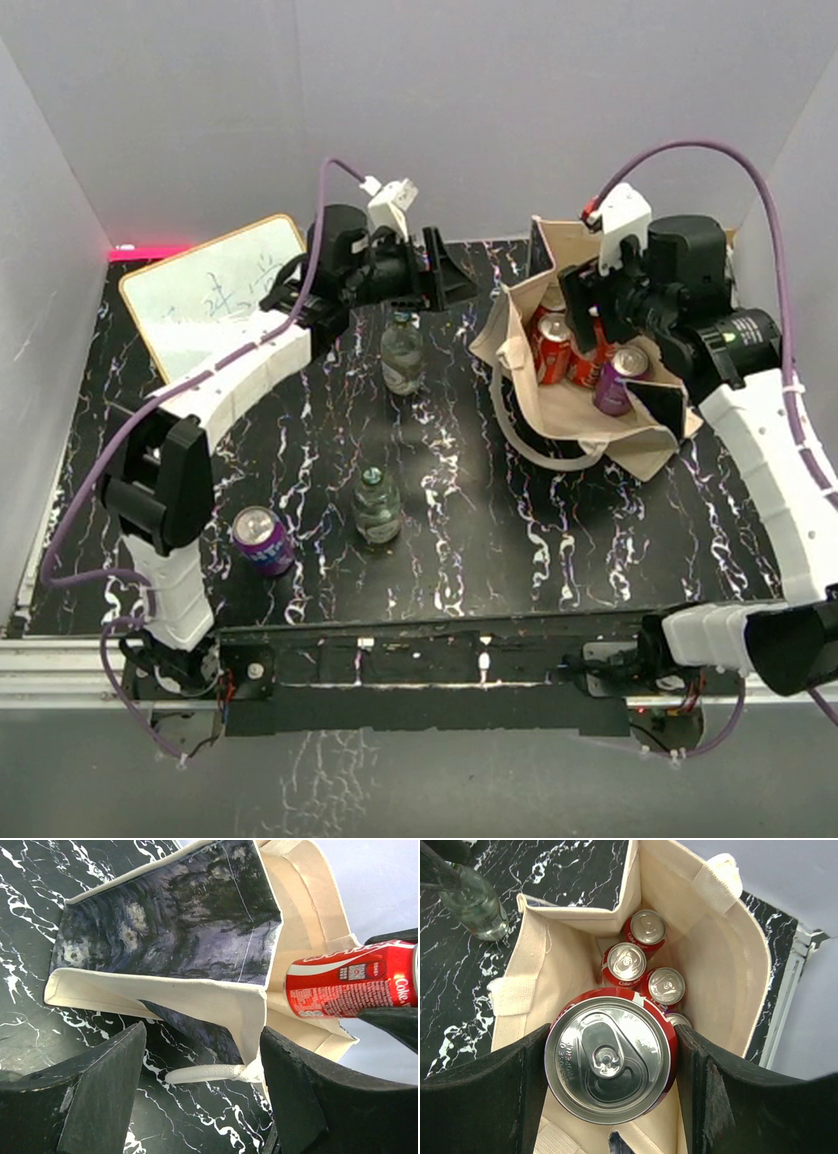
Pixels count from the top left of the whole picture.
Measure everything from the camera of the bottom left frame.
To be level with the canvas bag seen at [196, 1000], the gripper must still advance 7.1 cm.
Lining my fingers up with the canvas bag seen at [196, 1000] takes a sideways move of 0.6 cm left.
